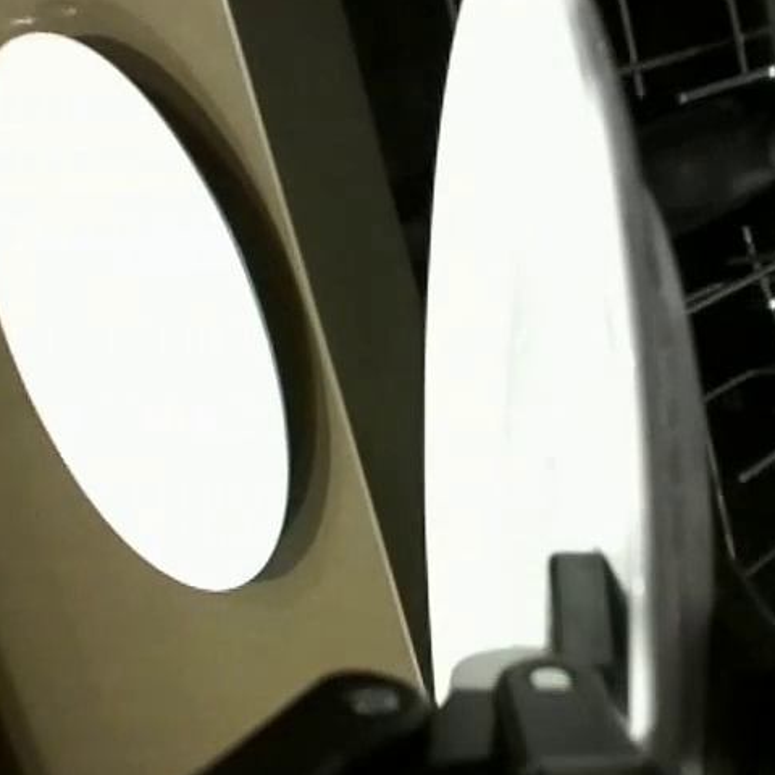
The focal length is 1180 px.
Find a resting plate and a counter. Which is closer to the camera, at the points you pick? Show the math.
Resting plate: pixel (133, 312), depth ≈ 41.1 cm
Counter: pixel (165, 699), depth ≈ 58.5 cm
Compare the depths: 41.1 < 58.5
Closer to the camera: resting plate
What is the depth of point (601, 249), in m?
0.146
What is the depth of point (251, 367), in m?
0.364
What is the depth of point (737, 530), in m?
0.644
